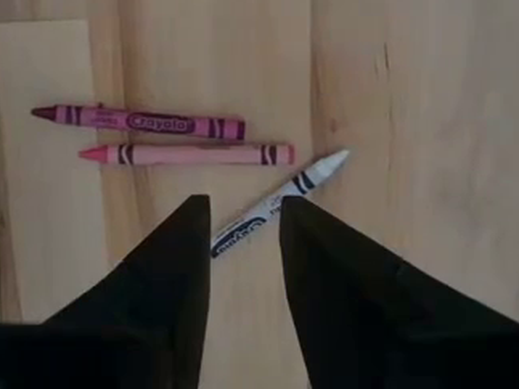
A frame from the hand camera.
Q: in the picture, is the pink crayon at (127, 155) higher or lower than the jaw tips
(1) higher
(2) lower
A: 1
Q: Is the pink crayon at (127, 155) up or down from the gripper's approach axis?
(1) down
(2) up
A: 1
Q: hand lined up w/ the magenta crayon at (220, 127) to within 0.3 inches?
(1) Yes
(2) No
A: 2
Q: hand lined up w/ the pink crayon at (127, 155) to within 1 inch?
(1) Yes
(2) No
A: 2
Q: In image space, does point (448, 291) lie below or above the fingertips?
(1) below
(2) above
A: 1
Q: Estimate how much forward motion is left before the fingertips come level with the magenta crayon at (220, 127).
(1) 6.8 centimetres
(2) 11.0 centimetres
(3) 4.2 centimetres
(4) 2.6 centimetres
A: 2
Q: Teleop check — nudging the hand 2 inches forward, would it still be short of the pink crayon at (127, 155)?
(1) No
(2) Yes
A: 2
